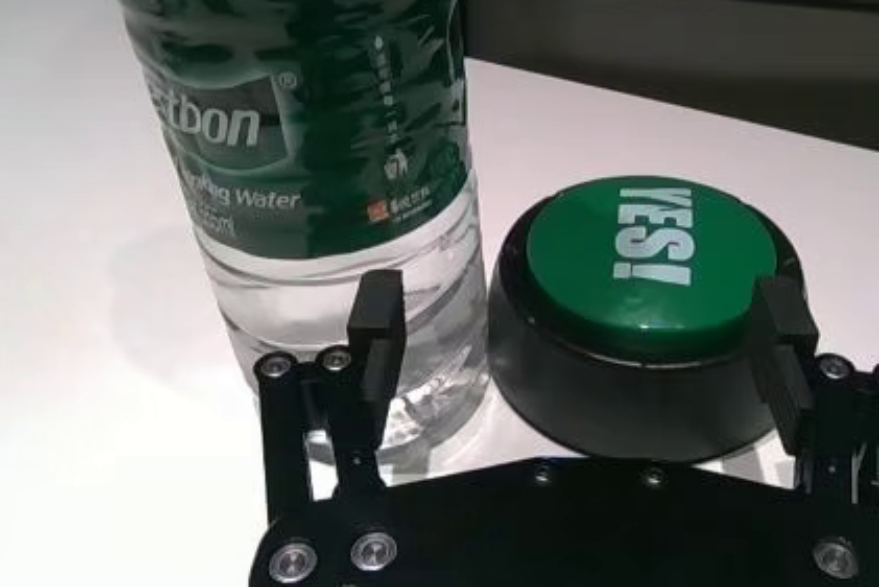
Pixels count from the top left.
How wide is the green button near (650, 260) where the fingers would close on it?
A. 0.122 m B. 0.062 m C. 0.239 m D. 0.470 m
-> B
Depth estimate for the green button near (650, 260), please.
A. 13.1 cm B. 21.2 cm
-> B
